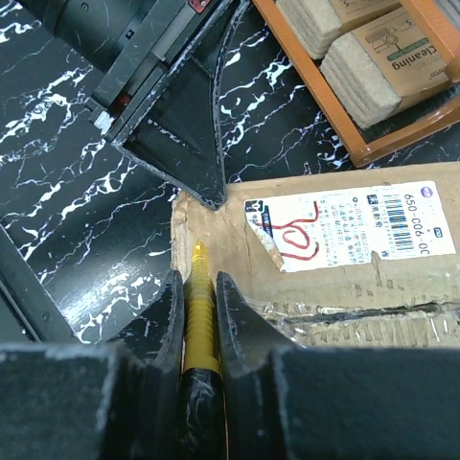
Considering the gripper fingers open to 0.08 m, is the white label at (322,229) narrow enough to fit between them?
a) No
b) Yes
b
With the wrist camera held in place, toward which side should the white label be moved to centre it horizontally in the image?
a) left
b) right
a
